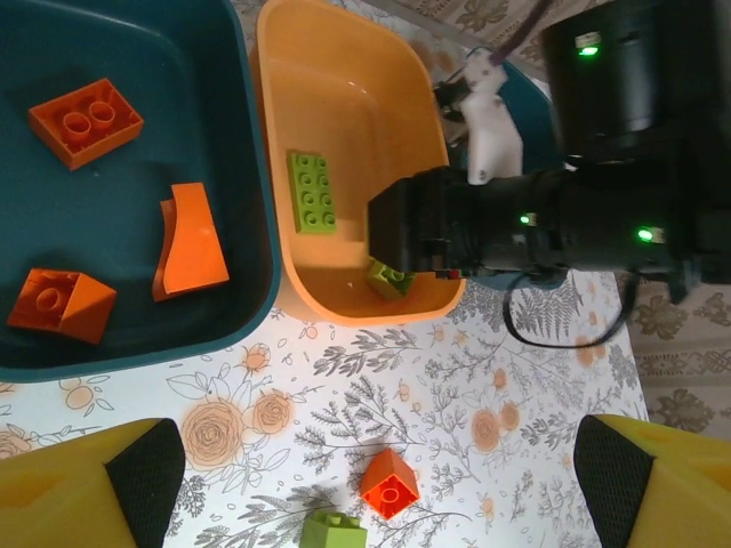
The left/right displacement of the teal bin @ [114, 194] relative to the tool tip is 16 cm left.
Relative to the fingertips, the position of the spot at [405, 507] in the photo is lower.
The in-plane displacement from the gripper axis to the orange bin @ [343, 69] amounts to 3 cm left and 6 cm up.
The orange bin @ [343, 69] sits 38 cm from the gripper's fingertips.
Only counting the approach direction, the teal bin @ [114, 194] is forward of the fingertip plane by 20 cm.
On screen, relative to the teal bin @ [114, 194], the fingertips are lower.
